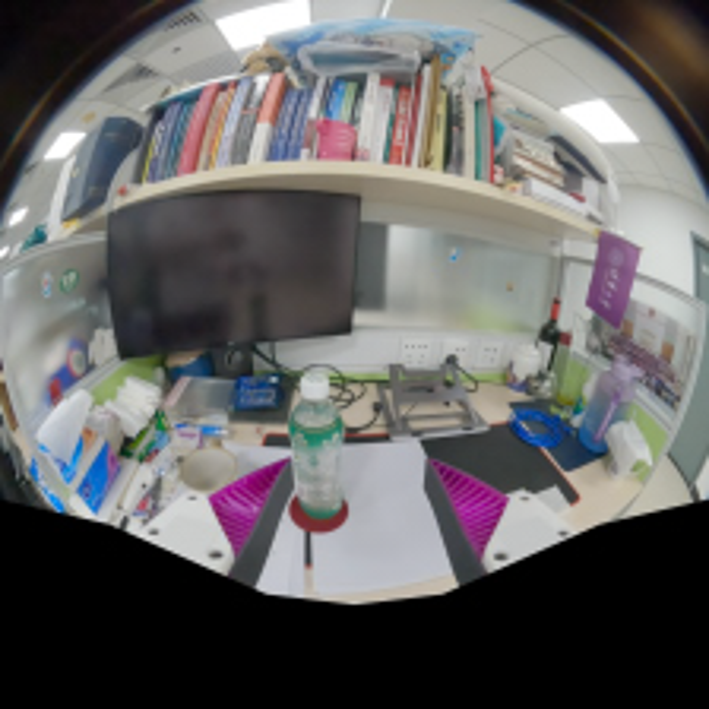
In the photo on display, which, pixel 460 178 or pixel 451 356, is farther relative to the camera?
pixel 451 356

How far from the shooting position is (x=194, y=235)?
43.0 cm

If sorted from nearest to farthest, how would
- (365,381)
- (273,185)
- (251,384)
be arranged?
(273,185), (251,384), (365,381)

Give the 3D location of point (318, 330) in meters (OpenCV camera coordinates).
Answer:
(-0.083, -0.051, 0.619)

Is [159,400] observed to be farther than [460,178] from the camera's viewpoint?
Yes

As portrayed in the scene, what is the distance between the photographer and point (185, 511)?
79 mm

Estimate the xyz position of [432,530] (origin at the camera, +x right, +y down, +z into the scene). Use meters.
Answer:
(0.111, 0.256, 0.329)

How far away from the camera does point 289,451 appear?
48.0cm

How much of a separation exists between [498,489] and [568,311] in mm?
594

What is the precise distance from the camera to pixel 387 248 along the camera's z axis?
2.178 ft

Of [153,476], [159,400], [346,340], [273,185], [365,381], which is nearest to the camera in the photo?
[153,476]

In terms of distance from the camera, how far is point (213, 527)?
0.075m

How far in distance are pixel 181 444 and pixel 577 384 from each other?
3.096 feet

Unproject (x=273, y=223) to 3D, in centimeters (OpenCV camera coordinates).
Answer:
(-16.0, -25.6, 48.6)

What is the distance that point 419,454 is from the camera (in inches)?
19.17

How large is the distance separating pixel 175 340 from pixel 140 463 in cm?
26.7

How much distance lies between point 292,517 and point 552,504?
17.18 inches

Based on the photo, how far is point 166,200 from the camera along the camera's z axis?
369 mm

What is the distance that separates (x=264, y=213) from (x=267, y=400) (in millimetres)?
391

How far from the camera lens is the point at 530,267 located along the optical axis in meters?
0.688

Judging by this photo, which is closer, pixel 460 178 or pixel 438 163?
pixel 460 178

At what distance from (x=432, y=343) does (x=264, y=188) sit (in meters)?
0.554

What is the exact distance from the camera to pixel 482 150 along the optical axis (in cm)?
35.6
